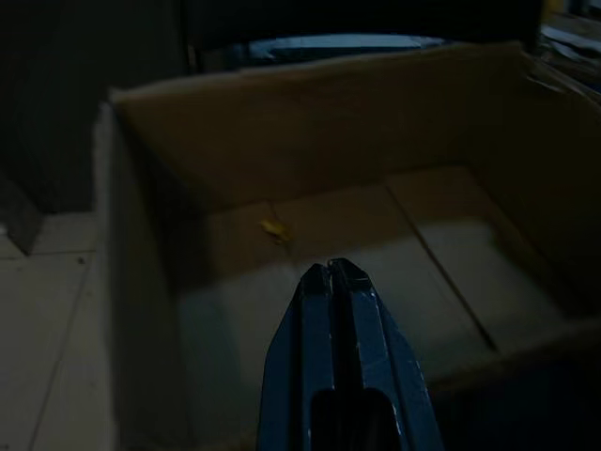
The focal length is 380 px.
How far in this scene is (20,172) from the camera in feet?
2.779

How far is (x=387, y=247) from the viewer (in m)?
0.422

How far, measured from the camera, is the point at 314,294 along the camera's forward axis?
8.3cm

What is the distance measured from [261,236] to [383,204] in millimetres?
153

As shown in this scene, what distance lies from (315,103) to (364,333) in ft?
1.062

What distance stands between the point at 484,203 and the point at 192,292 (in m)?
0.355

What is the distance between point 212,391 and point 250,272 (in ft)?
0.377

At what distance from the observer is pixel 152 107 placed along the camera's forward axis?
31.3cm

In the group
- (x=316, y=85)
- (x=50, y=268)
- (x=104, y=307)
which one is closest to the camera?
(x=104, y=307)

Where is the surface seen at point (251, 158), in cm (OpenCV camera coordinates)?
(-5.5, -6.7, 38.5)

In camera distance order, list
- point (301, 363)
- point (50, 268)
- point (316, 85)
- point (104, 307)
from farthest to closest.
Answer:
point (50, 268)
point (316, 85)
point (104, 307)
point (301, 363)

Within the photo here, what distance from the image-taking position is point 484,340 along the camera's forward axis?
365 millimetres

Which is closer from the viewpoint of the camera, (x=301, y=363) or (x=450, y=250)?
(x=301, y=363)

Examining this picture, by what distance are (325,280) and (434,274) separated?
345mm

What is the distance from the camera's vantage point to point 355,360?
0.068 m

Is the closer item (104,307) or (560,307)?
(104,307)

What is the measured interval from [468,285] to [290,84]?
268 millimetres

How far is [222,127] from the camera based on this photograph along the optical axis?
1.143 ft

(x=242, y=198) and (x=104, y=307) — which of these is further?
(x=242, y=198)

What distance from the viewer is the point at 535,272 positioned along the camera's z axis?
414 millimetres

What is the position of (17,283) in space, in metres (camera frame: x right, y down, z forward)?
(-0.627, 0.126, 0.825)

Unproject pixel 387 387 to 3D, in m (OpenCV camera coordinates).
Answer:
(0.014, 0.027, 0.064)

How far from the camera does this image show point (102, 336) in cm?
18.1
